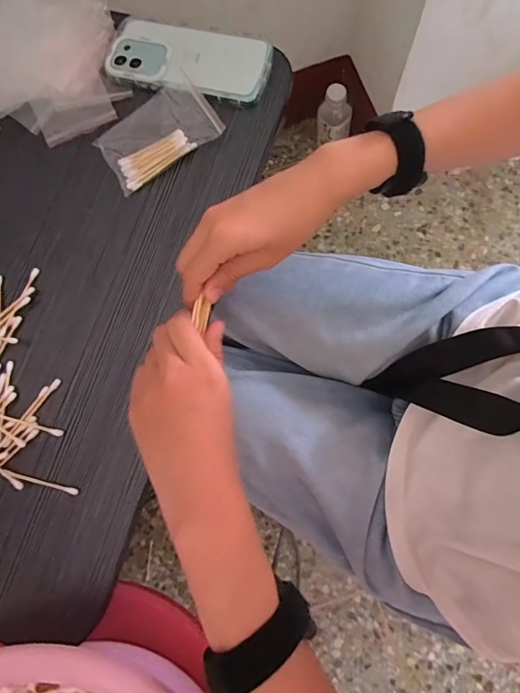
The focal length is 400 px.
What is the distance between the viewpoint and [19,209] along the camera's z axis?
40.4cm

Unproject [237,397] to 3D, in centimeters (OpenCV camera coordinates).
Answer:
(-2.0, 4.5, 39.5)

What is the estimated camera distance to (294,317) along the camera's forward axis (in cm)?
39.9

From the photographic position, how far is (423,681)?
30.24 inches

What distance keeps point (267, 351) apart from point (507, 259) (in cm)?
67.2

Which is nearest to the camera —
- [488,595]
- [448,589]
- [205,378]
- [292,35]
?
[205,378]

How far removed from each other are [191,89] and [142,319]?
23.6 centimetres

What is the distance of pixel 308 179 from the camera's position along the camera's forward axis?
0.26m

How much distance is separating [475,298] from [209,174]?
11.59 inches

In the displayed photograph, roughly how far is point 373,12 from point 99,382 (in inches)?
26.79

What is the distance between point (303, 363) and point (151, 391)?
7.89 inches

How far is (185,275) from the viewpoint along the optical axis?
0.28 meters

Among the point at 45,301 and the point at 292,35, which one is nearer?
the point at 45,301

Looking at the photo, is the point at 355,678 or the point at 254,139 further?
the point at 355,678

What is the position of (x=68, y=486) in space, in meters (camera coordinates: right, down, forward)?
(-0.159, 0.114, 0.369)

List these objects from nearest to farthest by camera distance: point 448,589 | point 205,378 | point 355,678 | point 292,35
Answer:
point 205,378 → point 448,589 → point 292,35 → point 355,678

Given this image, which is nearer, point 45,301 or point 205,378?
point 205,378

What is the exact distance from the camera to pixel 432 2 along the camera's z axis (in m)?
0.47

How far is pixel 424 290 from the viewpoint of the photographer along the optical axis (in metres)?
0.39

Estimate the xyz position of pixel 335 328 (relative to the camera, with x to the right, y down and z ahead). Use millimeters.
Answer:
(77, -21, 398)

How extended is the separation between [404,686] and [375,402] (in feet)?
2.07

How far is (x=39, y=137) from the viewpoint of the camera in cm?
40.5

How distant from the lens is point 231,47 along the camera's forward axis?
0.39 m
